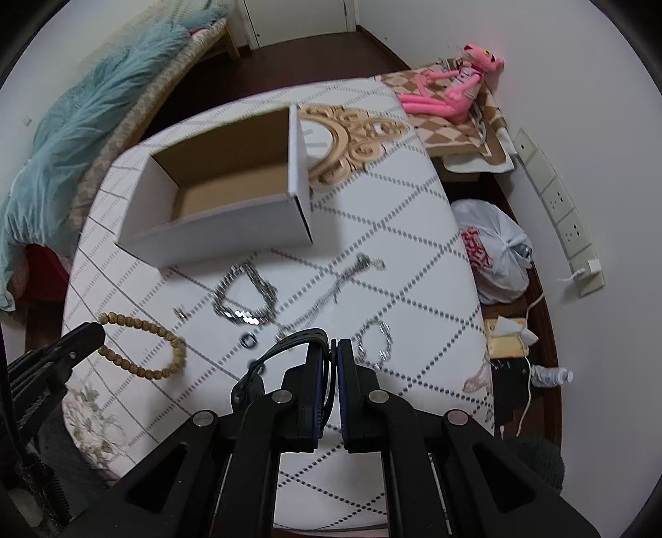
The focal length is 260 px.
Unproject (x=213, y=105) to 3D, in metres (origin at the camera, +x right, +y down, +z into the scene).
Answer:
(-0.688, -1.047, 1.133)

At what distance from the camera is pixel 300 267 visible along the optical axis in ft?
0.722

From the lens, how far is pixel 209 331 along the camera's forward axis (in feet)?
0.690

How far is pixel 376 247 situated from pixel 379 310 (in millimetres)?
56

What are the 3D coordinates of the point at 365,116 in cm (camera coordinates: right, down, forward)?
(4.8, -21.7, 28.2)

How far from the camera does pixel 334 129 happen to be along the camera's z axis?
0.278 m

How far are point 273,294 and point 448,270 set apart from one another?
15.2 cm

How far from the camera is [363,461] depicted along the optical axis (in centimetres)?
16.1

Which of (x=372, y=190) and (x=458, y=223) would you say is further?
(x=458, y=223)

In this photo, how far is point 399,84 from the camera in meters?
0.638

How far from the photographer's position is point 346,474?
0.520 feet

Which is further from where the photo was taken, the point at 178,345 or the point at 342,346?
the point at 178,345

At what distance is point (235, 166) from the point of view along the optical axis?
10.46 inches

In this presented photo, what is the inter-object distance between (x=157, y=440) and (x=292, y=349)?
181 millimetres

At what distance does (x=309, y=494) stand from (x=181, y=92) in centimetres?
231.7

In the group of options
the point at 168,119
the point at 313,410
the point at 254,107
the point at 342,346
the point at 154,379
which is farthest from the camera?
the point at 168,119

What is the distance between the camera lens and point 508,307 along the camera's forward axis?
1.920 ft
